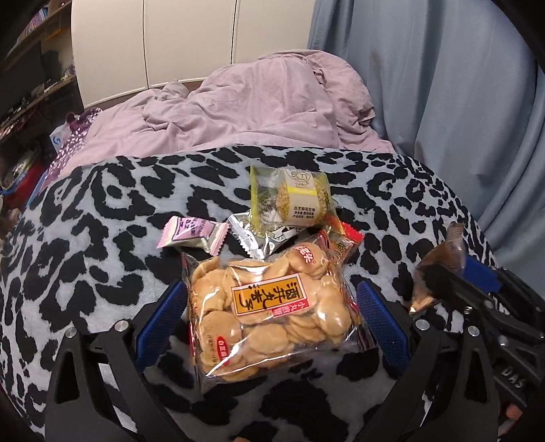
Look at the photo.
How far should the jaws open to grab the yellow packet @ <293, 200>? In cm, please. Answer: 5.7
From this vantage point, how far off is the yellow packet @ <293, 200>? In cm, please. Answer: 13.0
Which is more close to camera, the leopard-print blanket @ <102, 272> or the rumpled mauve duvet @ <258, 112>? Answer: leopard-print blanket
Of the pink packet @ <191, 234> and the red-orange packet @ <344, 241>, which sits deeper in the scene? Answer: red-orange packet
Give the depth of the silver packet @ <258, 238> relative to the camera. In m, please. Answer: 0.144
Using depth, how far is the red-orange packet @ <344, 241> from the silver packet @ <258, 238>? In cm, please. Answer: 6.5
